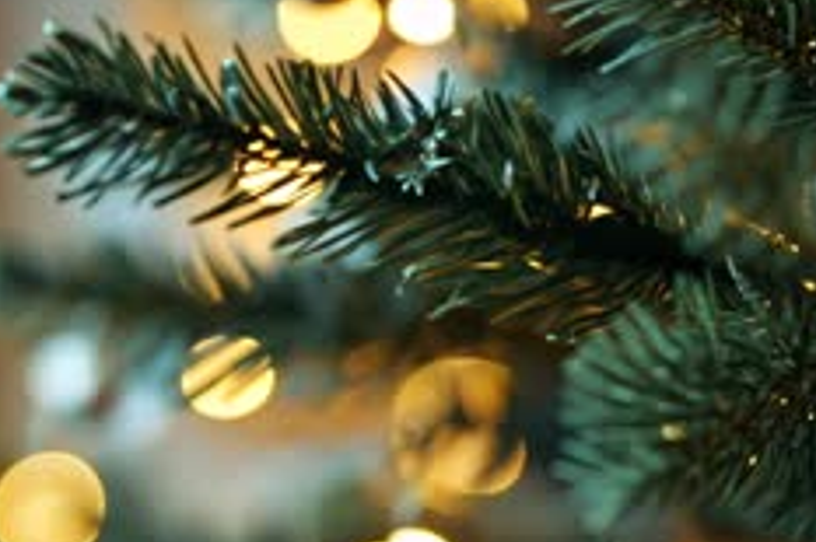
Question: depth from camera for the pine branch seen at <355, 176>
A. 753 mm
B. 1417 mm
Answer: A.

